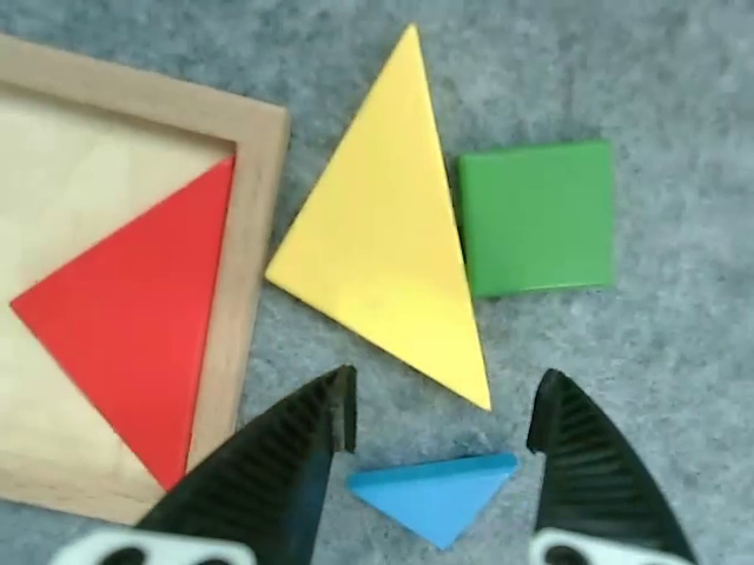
Q: If a vertical line swept across the image from right to left, which would it hit last: the large yellow triangle seen at 389,260 or the green square seen at 536,217?
A: the large yellow triangle
Q: If this photo were printed on clear film and viewed from the back, would the green square seen at 536,217 be on the left or right of the large yellow triangle seen at 389,260?
A: left
